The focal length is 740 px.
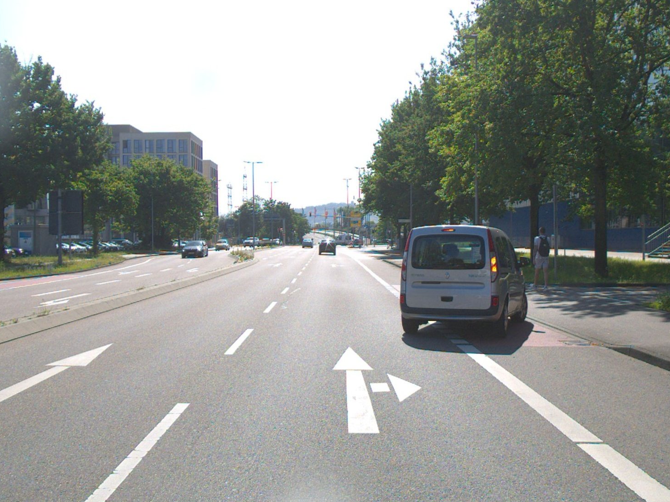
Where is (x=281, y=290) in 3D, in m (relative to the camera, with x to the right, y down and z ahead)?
(-1.71, 1.18, 23.51)

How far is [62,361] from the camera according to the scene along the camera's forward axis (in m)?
9.22

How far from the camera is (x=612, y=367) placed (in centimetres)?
917

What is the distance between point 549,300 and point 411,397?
12.1 m

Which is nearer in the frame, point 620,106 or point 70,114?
point 620,106

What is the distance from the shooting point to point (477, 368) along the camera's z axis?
354 inches

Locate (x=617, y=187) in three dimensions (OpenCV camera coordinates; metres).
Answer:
(13.55, -2.90, 35.25)

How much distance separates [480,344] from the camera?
11.2 meters

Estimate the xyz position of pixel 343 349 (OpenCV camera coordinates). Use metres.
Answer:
(0.11, 1.33, 10.56)

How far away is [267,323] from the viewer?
13744 millimetres

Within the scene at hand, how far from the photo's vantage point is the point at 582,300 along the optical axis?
17700 millimetres

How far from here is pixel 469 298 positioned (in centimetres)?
1173

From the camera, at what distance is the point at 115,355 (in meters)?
9.82

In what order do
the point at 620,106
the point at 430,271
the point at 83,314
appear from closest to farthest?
the point at 430,271 < the point at 83,314 < the point at 620,106

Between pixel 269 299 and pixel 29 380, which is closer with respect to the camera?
pixel 29 380

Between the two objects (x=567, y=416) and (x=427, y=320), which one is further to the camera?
(x=427, y=320)

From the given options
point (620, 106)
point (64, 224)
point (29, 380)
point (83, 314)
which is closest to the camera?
point (29, 380)

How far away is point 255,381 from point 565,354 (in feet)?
14.9

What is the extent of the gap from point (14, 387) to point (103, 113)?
46263mm

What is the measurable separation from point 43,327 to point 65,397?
5.59m

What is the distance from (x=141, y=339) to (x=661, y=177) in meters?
23.7

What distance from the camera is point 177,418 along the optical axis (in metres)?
6.43

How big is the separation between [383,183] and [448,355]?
2454 inches
